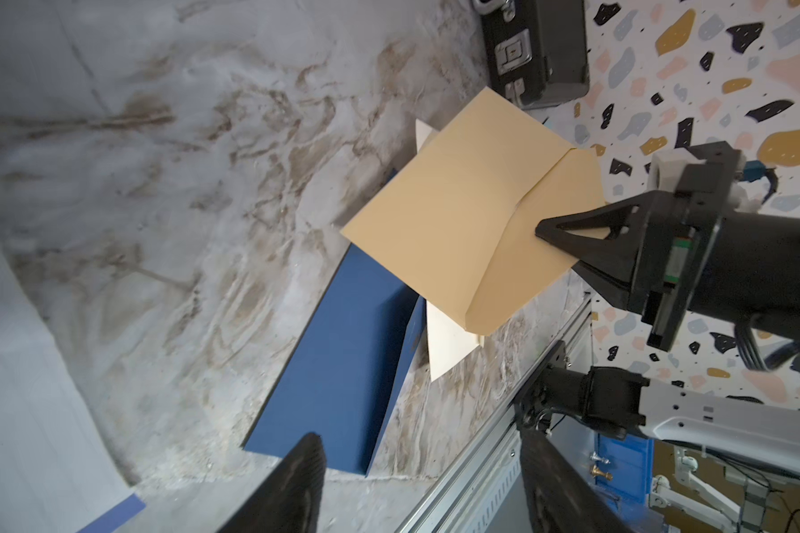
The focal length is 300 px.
The side-to-side move that centers the gripper on the envelope at 445,226 is 1.6cm to the right.
In the gripper's frame, the envelope at 445,226 sits relative to its pointing line, up or down, at 1.6cm up.
The end effector points straight at the black case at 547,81 after shifting 13.8cm to the right and 11.8cm up.
The gripper's remaining advance to be level with the envelope at 445,226 is 15.6cm.
Moving straight along its axis, the tool tip reaches the level of the black case after 33.0cm.
